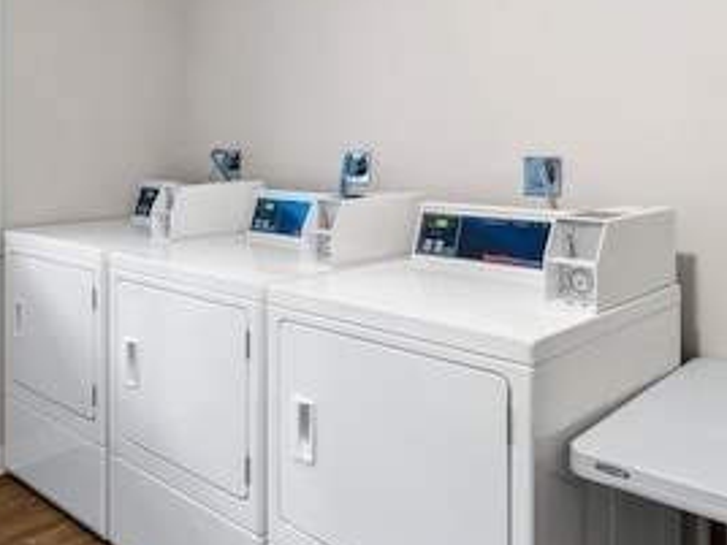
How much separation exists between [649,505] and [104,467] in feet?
5.32

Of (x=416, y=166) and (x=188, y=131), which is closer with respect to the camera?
(x=416, y=166)

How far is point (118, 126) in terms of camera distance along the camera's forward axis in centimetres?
324

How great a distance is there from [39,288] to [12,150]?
1.97 feet

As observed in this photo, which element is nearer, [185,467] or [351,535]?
[351,535]

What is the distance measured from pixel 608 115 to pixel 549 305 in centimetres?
74

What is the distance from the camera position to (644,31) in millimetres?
2103

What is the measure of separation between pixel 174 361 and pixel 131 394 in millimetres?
265

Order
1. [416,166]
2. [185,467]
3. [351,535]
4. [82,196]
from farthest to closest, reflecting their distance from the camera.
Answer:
[82,196] > [416,166] > [185,467] > [351,535]

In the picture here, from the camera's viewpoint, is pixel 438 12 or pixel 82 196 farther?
pixel 82 196

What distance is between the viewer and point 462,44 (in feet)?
8.08

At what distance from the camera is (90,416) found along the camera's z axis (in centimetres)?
256

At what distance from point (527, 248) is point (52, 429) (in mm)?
1813

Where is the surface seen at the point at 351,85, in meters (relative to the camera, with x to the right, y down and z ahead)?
(-0.05, -0.71, 2.80)

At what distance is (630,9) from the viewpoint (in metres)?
2.12

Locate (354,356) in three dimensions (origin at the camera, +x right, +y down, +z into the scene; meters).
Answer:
(-0.03, 0.18, 1.75)

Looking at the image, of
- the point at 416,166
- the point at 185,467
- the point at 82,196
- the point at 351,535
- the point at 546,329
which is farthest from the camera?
the point at 82,196

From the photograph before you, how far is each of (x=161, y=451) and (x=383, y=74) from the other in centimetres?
146

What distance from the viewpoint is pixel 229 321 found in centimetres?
204

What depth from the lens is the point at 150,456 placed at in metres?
2.35

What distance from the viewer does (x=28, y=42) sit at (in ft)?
9.39

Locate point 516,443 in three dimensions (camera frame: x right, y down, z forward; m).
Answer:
(0.28, 0.31, 1.52)

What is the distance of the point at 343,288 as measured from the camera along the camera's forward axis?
6.21 feet
